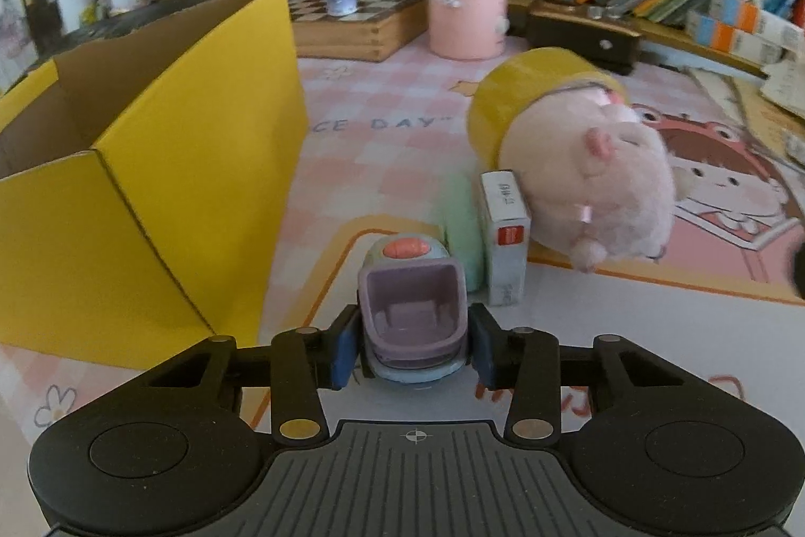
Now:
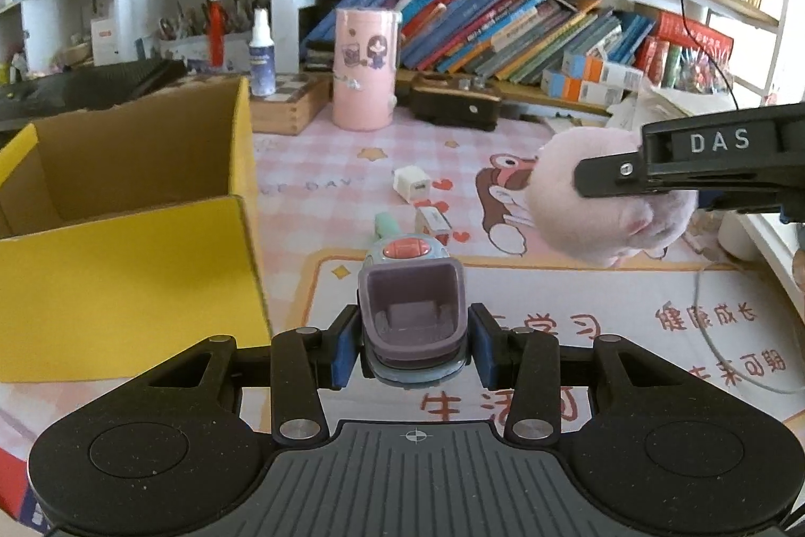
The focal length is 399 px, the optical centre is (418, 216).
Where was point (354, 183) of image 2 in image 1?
[436, 123]
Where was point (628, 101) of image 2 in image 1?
[785, 63]
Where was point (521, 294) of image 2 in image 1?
[646, 328]
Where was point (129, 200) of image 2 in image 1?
hidden
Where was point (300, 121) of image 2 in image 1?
[385, 45]
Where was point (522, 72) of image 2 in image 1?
[664, 9]
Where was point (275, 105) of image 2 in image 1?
[353, 26]
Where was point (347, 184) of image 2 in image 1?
[426, 125]
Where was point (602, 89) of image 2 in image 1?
[756, 43]
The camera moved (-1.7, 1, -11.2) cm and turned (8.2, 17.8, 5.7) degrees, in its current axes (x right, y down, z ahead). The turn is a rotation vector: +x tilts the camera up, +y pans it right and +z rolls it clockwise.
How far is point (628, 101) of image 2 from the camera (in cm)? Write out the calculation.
In image 1: (785, 63)
Lens distortion: too large to triangulate
Estimated depth ≈ 60.9 cm
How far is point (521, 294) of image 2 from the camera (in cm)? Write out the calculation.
In image 1: (646, 328)
Lens distortion: too large to triangulate
Estimated depth ≈ 29.1 cm
